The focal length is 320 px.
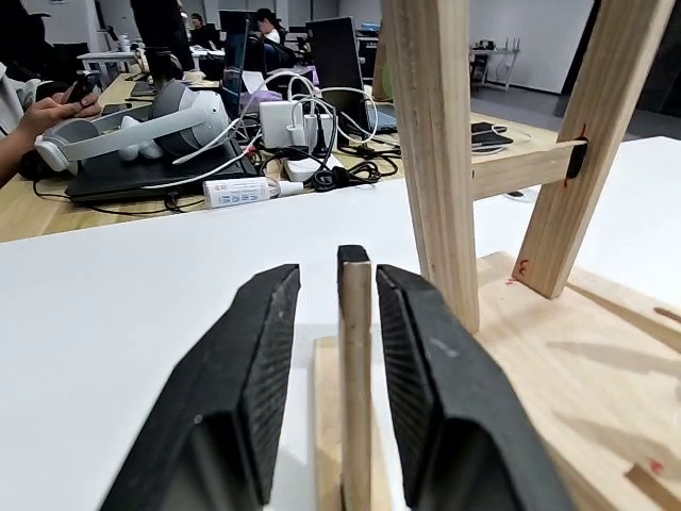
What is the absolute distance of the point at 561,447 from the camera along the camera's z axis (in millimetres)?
166

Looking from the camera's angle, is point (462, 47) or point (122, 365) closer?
point (462, 47)

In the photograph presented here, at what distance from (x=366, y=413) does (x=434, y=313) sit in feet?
0.214

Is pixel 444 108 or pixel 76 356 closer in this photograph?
pixel 444 108

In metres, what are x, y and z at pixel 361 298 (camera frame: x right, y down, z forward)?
(0.007, 0.011, 0.104)

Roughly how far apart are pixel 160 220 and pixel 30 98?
2.419ft

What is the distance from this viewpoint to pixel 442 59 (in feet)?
0.428

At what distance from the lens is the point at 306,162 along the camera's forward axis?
538 mm

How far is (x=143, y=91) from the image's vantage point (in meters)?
1.261

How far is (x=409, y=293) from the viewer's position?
0.251 ft

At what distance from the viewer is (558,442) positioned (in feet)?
0.552

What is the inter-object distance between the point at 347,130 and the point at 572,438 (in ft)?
2.287

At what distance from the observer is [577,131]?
224 millimetres

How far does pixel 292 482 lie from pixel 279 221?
0.975 feet

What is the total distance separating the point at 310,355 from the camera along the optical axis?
0.239 metres

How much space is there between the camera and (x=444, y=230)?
0.177m

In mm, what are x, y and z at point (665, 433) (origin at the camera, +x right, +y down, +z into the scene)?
(177, 92, 172)

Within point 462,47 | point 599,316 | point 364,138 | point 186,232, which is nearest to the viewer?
point 462,47

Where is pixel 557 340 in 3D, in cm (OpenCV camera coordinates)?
(15.3, 5.3, 22.6)

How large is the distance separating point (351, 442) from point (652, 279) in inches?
15.04

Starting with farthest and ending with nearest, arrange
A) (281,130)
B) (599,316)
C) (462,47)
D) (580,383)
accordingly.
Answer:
1. (281,130)
2. (599,316)
3. (580,383)
4. (462,47)

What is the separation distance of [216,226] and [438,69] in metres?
0.326

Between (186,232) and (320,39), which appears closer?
(186,232)
